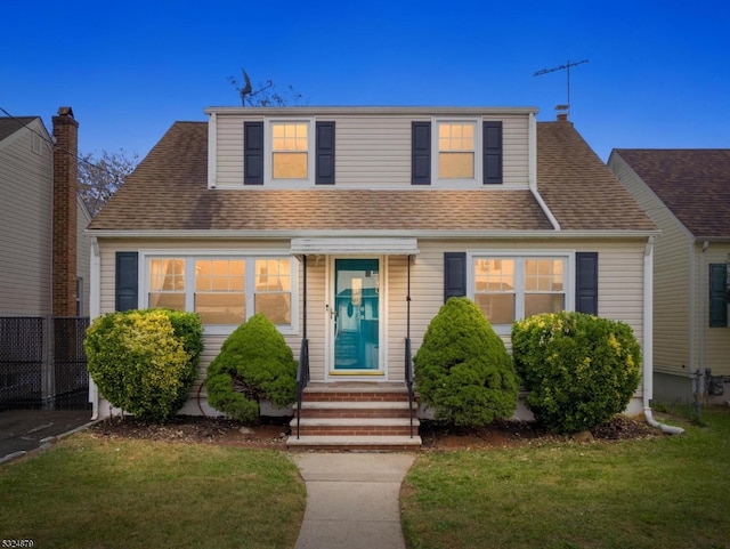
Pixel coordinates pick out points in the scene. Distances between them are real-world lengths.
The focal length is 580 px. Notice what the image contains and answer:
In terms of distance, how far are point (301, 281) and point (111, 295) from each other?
3144 millimetres

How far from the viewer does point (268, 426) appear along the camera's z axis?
8945mm

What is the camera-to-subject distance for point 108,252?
956 centimetres

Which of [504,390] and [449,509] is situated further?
[504,390]

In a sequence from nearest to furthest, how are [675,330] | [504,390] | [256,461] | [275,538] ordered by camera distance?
[275,538]
[256,461]
[504,390]
[675,330]

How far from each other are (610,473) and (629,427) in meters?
2.58

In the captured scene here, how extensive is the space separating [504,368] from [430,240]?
245 centimetres

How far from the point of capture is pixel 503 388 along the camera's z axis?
823 cm

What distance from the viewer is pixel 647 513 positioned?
5.24m

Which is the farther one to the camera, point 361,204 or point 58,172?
point 58,172

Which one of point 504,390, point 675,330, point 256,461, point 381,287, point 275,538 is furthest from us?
point 675,330

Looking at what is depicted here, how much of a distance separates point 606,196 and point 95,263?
881 centimetres

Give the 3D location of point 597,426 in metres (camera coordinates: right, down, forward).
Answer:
(3.35, 2.19, 8.35)

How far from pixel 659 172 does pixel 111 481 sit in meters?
14.5

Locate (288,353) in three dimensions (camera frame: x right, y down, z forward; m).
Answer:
(-1.15, 1.18, 8.69)

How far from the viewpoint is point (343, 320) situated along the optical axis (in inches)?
381

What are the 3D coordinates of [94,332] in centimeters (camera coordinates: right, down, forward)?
(-395, 85, 845)

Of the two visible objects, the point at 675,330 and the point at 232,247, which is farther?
the point at 675,330

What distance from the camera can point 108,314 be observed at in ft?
28.4

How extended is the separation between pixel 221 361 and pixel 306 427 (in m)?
1.56

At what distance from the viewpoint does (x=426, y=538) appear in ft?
15.5

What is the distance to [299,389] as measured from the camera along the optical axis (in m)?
8.14

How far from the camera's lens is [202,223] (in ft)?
31.7
